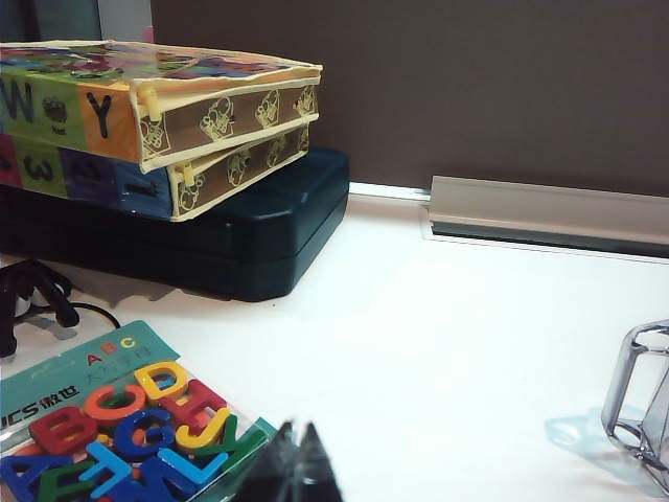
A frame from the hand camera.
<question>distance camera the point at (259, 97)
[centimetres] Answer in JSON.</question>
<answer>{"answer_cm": 44.1}</answer>
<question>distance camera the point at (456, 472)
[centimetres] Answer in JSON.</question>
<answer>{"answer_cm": 29.4}</answer>
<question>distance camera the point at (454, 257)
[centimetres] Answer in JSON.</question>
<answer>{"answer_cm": 57.0}</answer>
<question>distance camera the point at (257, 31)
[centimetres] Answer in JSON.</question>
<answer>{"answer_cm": 65.6}</answer>
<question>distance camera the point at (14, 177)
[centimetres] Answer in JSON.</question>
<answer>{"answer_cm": 41.9}</answer>
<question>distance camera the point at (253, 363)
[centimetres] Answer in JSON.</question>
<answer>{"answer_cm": 37.1}</answer>
